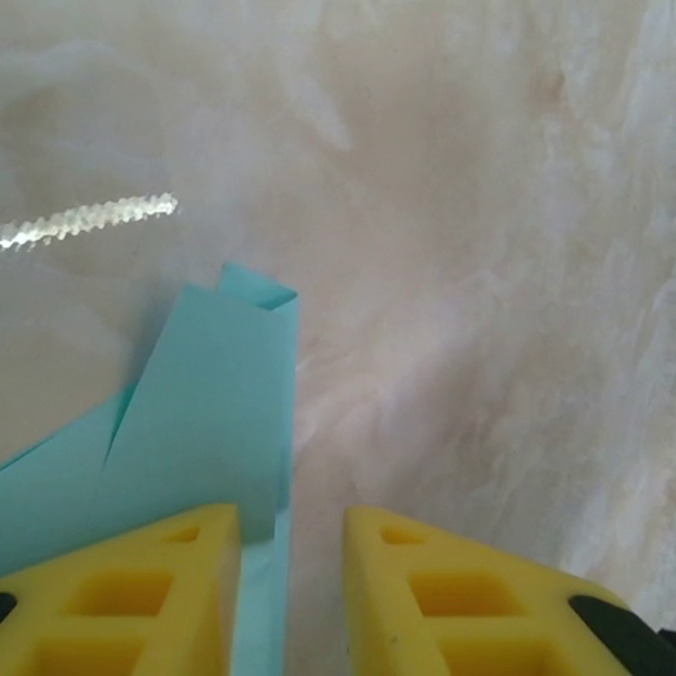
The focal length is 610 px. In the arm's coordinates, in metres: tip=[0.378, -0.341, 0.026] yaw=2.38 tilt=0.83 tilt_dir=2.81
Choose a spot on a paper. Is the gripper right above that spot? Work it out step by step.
Paper: pixel (200, 437)
Going straight down, the gripper lands at: (264, 520)
Offset right in the picture ≈ -0.012 m
Offset up in the picture ≈ 0.017 m
Picture right, in the arm's axes = (cos(yaw), sin(yaw)) = (cos(2.38), sin(2.38)) = (-0.724, 0.690)
Picture up, in the arm's axes = (-sin(yaw), cos(yaw)) = (-0.690, -0.724)
Move = offset right · picture right + offset up · picture up = -0.012 · (-0.724, 0.690) + 0.017 · (-0.690, -0.724) = (-0.003, -0.021) m
Goal = tip + move = (0.378, -0.341) + (-0.003, -0.021) = (0.375, -0.362) m
Distance to move = √((-0.003)² + (-0.021)²) = 0.021 m
Lined up (within 0.02 m)? 0.021 ≥ 0.02, so no
